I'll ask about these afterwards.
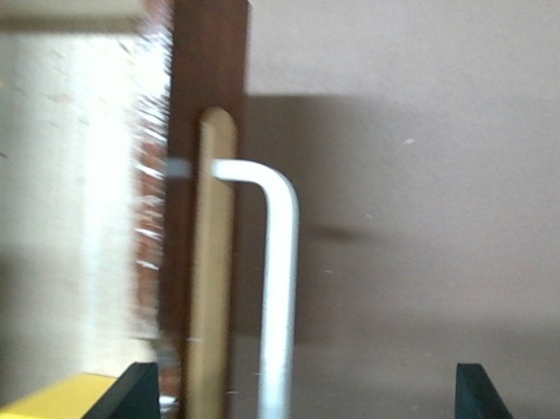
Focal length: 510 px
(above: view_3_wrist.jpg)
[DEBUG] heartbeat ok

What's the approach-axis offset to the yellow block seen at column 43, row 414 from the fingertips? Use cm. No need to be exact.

Around 3 centimeters

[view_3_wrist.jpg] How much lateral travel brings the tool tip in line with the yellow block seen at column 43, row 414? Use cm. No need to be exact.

11 centimeters to the left

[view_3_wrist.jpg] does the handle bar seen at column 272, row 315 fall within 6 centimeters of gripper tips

Yes

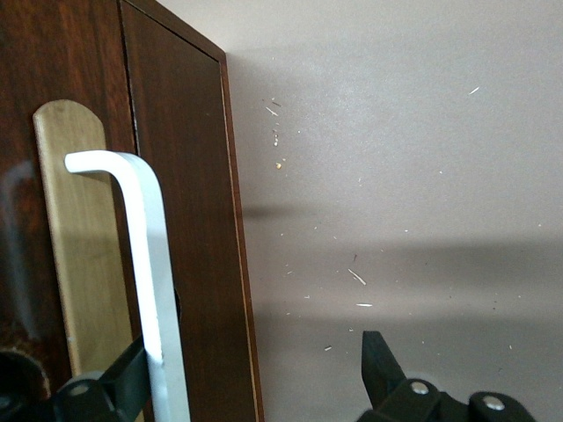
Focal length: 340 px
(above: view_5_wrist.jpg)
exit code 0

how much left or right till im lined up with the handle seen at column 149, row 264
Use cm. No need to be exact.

4 centimeters to the left

